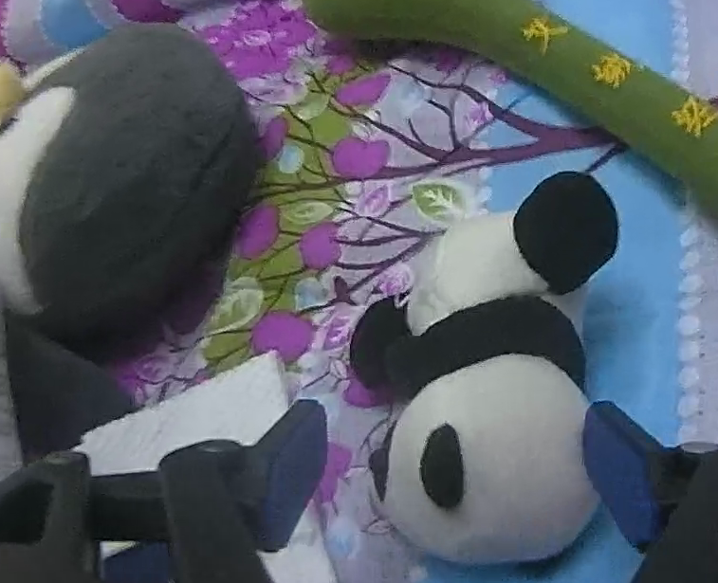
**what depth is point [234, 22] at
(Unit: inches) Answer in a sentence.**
Along the camera's viewing axis, point [234, 22] is 16.8in out.

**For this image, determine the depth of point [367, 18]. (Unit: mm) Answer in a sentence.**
Relative to the camera, point [367, 18] sits at a depth of 319mm.

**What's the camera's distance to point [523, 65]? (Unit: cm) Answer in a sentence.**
The distance between the lens and point [523, 65] is 26.1cm.

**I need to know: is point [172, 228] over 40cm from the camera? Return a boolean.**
False

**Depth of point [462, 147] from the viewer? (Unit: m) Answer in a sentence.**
The z-distance from the camera to point [462, 147] is 0.274m.

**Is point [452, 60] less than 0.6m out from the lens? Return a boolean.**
True

